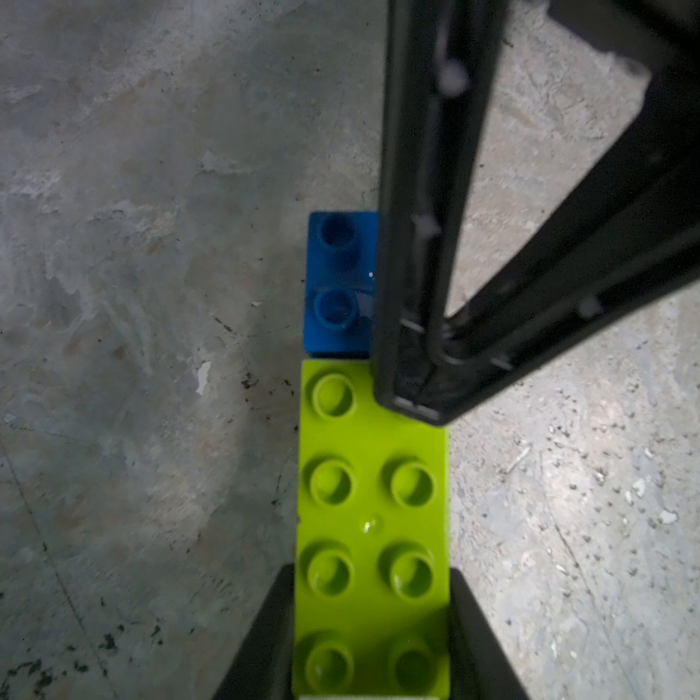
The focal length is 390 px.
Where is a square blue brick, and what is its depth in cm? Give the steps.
Location: (336, 283)
Opposite edges: (337, 357), (343, 212)
Size in the image = √((343 - 337)² + (357 - 212)²) = 145 px
True size ≈ 3.3 cm
Distance = focal length × true size / size in the image = 390 × 3.3 / 145 = 8.9 cm
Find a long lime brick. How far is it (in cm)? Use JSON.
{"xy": [371, 527], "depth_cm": 7.9}
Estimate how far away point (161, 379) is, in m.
0.143
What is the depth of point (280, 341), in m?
0.145
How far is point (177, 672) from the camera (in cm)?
12.7
